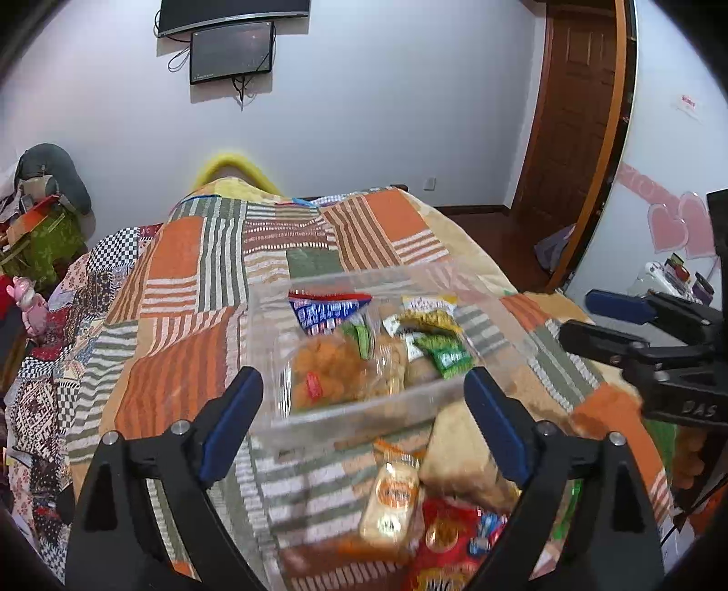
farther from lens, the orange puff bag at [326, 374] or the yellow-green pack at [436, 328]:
yellow-green pack
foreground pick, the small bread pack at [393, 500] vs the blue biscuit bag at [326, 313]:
small bread pack
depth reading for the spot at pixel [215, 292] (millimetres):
471
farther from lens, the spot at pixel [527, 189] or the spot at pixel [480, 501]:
spot at pixel [527, 189]
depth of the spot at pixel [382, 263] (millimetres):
576
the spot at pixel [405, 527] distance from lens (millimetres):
147
